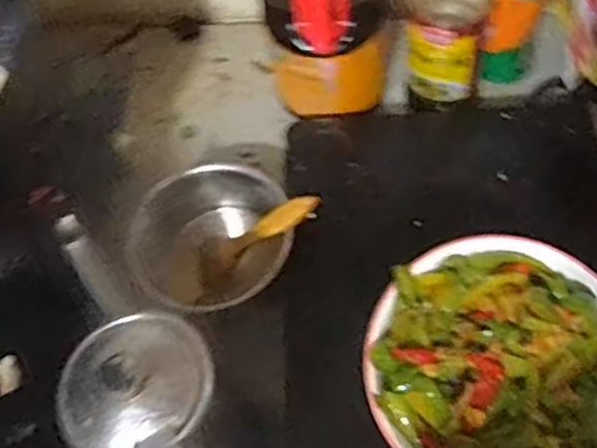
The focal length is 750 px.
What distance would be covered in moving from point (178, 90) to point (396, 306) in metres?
0.358

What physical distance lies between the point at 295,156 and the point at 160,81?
0.674 ft

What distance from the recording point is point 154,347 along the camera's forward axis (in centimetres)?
43.9

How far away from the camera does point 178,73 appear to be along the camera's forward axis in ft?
2.582

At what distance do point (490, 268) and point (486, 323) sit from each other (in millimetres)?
49

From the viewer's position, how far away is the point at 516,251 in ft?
1.870

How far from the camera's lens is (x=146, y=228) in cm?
61.3

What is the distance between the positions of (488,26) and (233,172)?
0.895ft

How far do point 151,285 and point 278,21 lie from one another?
241 millimetres

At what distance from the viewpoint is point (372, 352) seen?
537 mm

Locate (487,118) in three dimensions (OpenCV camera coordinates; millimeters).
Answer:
(181, -101, 696)

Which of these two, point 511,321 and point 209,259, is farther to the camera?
point 209,259

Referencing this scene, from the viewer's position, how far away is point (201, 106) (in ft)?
2.503

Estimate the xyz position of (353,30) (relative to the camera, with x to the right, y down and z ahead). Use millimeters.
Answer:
(47, -163, 616)

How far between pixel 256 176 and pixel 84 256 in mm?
191

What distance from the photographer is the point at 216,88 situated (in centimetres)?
76.9

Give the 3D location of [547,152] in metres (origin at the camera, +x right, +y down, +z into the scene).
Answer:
(0.232, -0.066, 0.673)

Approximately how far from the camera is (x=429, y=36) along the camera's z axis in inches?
24.04

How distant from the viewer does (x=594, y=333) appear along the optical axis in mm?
516
